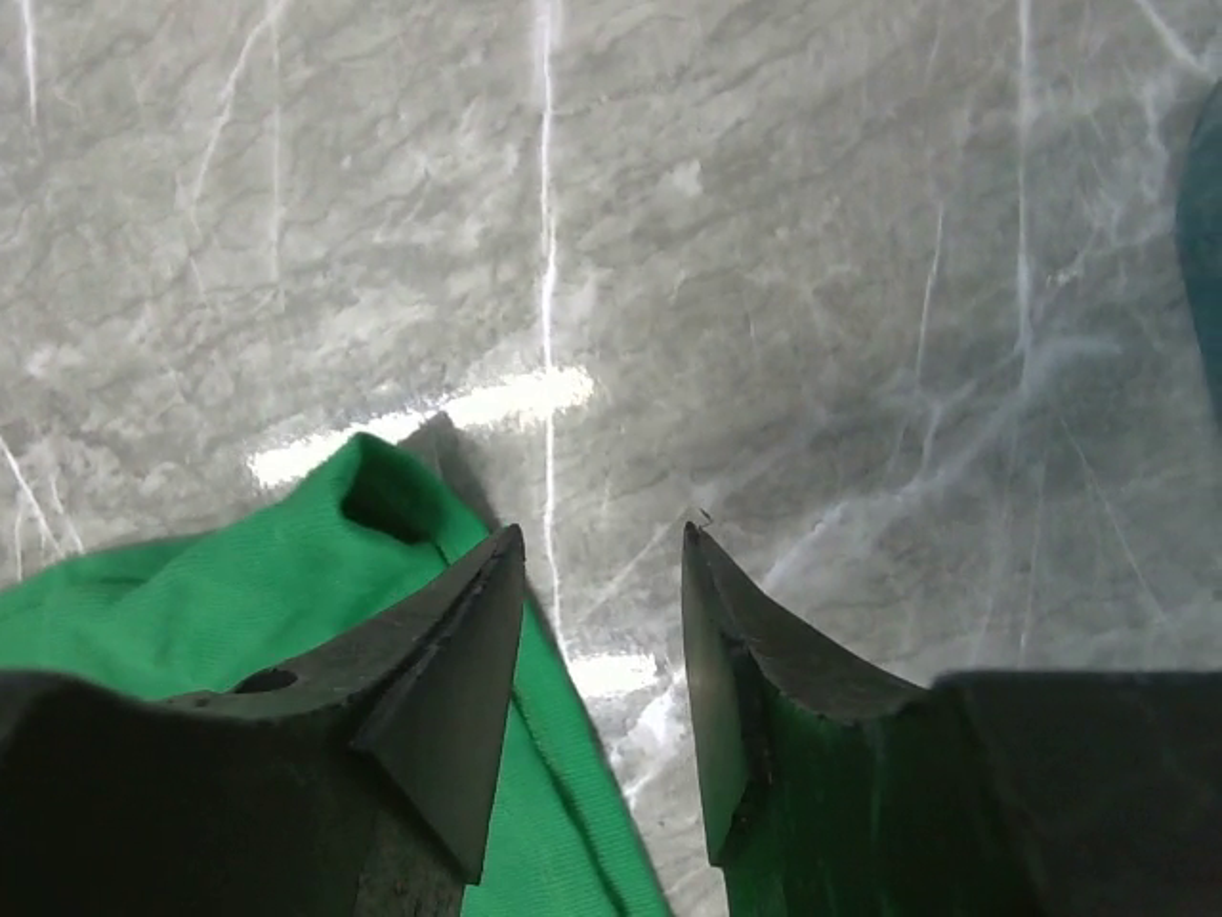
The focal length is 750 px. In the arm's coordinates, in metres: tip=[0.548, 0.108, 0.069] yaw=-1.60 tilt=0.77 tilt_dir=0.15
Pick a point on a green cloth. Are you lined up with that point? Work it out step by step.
Green cloth: at (180, 616)
Where the gripper would land if lowered straight down: (641, 500)
Gap right in the picture ~ -0.125 m
Gap up in the picture ~ -0.033 m
Picture right, in the arm's axes = (cos(yaw), sin(yaw)) = (cos(-1.60), sin(-1.60)) = (-0.029, -1.000)
Picture up, in the arm's axes = (-sin(yaw), cos(yaw)) = (1.000, -0.029)
Move = gap right * picture right + gap up * picture up = -0.125 * (-0.029, -1.000) + (-0.033) * (1.000, -0.029) = (-0.029, 0.126) m
Target = tip + move = (0.548, 0.108) + (-0.029, 0.126) = (0.519, 0.234) m
Distance to move = sqrt((-0.029)**2 + 0.126**2) = 0.129 m
Lined up (within 0.02 m)? 0.129 >= 0.02, so no
